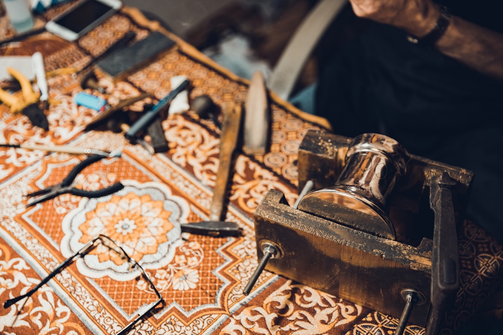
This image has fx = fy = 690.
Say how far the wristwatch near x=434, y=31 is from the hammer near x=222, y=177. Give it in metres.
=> 0.374 m
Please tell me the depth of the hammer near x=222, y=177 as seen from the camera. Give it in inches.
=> 36.5 in
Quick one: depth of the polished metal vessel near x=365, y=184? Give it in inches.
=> 30.5 in
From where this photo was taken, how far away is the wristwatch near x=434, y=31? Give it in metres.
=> 0.992 m
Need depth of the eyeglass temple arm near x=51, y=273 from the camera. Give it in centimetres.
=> 83.9 cm
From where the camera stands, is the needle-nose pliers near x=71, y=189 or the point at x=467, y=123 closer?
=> the needle-nose pliers near x=71, y=189
